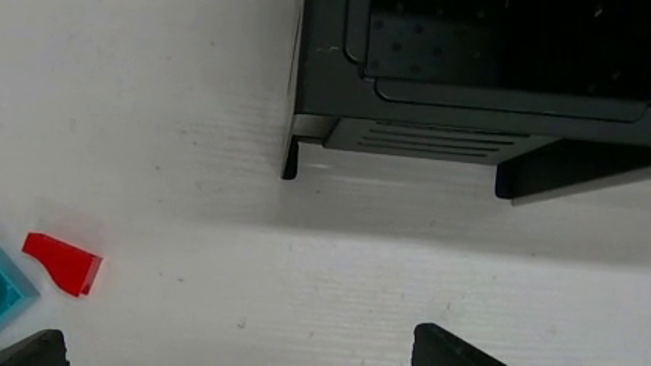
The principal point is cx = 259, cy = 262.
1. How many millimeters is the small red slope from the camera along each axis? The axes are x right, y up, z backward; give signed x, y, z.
(-88, -1, -269)
